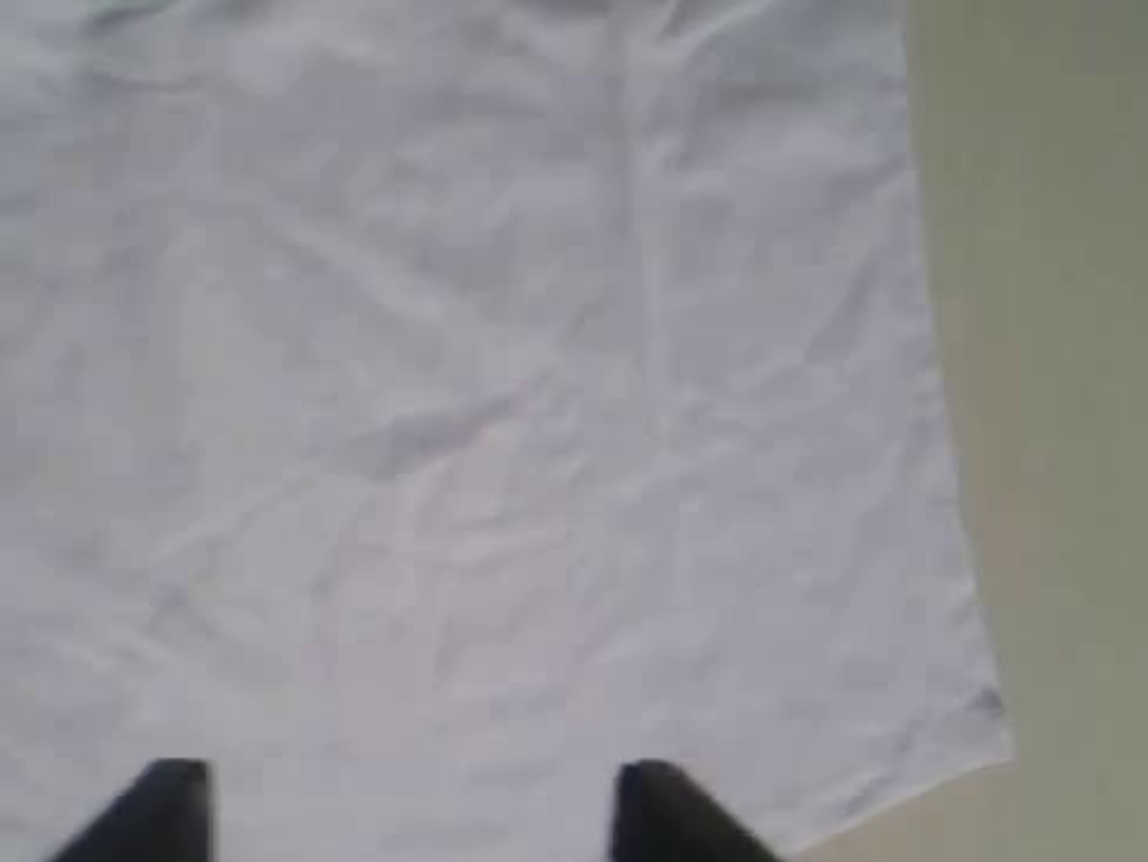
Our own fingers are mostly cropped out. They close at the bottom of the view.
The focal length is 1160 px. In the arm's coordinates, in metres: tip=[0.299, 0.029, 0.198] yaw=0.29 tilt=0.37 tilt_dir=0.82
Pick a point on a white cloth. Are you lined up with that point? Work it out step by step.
White cloth: pixel (391, 408)
Going straight down, the gripper lands at: (153, 510)
Gap right in the image ≈ 0.067 m
Gap up in the image ≈ 0.027 m
Image right, in the arm's axes = (cos(yaw), sin(yaw)) = (cos(0.29), sin(0.29)) = (0.958, 0.286)
Image up, in the arm's axes = (-sin(yaw), cos(yaw)) = (-0.286, 0.958)
Move = gap right * image right + gap up * image up = 0.067 * (0.958, 0.286) + 0.027 * (-0.286, 0.958) = (0.056, 0.045) m
Goal = tip + move = (0.299, 0.029) + (0.056, 0.045) = (0.355, 0.074) m
Distance to move = sqrt(0.056^2 + 0.045^2) = 0.072 m
Lined up (within 0.02 m)? 0.072 >= 0.02, so no
